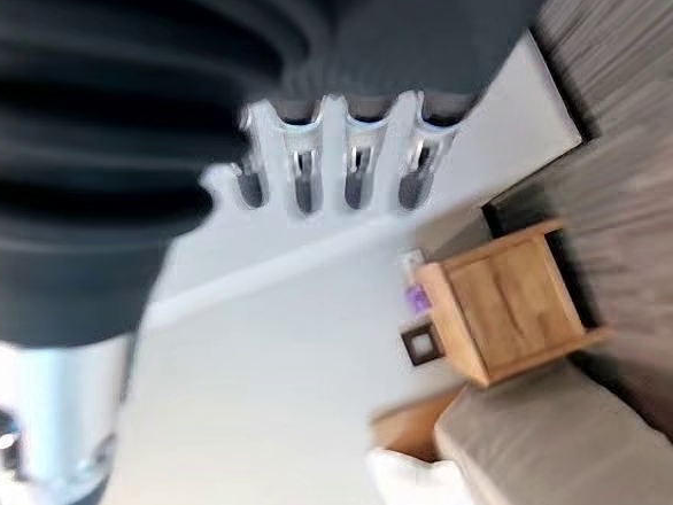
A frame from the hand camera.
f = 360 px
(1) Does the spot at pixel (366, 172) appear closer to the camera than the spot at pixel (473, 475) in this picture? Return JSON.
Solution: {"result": true}
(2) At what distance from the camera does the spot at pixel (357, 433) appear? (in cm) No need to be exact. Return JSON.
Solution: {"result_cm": 124}
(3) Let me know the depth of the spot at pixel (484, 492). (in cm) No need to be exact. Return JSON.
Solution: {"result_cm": 88}
